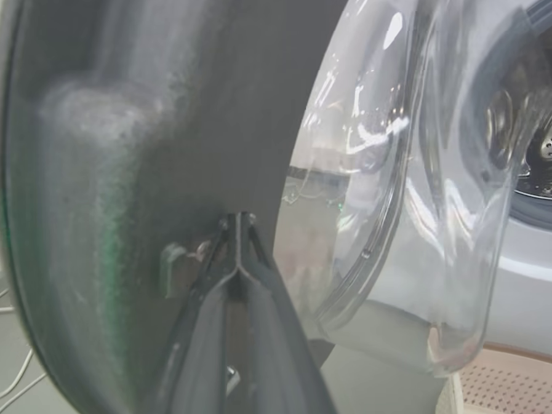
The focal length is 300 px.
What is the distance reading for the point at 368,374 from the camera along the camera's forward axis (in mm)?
604

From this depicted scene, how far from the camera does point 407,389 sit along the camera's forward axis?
1.905 feet

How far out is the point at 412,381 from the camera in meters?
0.59

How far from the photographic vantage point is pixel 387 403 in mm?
560

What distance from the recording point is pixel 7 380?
55.7 centimetres

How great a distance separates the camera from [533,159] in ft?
2.48

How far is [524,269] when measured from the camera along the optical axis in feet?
1.67

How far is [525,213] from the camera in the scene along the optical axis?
1.581 feet

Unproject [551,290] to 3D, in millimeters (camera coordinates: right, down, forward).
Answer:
(436, 132, 504)

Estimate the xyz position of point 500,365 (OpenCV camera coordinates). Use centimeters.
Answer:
(34.8, 24.7, 49.1)

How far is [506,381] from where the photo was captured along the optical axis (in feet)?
1.66
